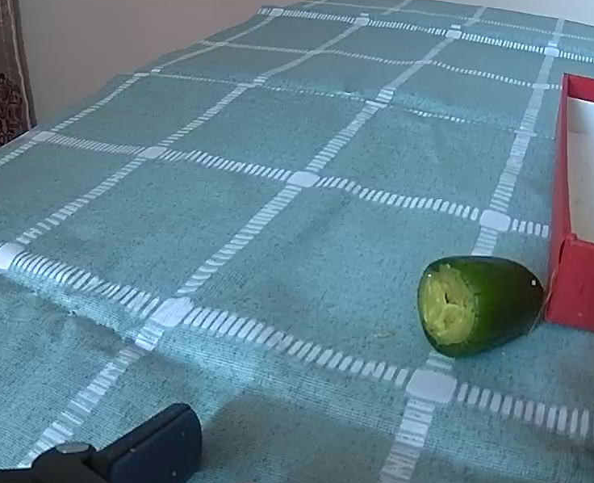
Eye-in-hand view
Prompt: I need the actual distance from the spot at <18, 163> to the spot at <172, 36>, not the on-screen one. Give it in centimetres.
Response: My estimate is 65.6 cm.

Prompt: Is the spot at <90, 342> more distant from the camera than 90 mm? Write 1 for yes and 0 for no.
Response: 1

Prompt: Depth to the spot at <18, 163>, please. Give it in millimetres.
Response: About 319 mm.

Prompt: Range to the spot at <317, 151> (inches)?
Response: I'd estimate 12.0 in.

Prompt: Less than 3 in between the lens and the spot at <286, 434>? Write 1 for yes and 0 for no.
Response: 0

